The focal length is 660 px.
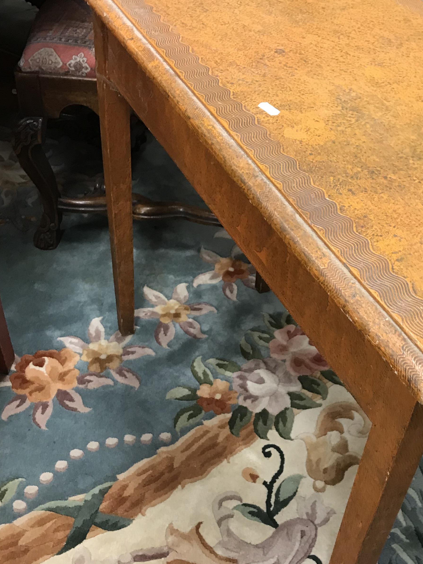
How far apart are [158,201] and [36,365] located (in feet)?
1.66

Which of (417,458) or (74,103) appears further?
(74,103)

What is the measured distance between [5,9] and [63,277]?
49.8 inches

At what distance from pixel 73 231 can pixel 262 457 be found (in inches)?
31.6

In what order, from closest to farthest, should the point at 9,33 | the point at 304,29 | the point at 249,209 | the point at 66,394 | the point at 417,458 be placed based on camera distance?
the point at 417,458 → the point at 249,209 → the point at 304,29 → the point at 66,394 → the point at 9,33

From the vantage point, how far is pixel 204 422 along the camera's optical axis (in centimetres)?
128

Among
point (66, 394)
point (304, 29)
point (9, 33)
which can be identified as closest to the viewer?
point (304, 29)

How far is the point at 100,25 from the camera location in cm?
99

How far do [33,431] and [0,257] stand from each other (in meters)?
0.53

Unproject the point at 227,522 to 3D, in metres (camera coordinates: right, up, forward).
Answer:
(0.03, -0.42, 1.13)

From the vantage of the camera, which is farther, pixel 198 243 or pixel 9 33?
pixel 9 33

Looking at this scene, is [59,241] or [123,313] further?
[59,241]

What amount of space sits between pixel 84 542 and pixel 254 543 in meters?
0.28

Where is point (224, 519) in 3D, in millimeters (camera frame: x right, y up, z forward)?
(23, -414, 1128)

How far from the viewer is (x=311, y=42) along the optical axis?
85 centimetres

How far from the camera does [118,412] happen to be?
1294mm

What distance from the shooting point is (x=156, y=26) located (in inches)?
33.8

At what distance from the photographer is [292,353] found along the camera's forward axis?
4.66 feet

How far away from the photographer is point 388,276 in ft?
1.79

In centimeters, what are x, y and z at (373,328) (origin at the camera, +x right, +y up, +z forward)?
(13, -4, 51)

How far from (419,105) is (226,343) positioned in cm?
79

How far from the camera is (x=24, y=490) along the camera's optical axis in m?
1.16

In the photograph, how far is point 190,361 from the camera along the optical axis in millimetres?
1399
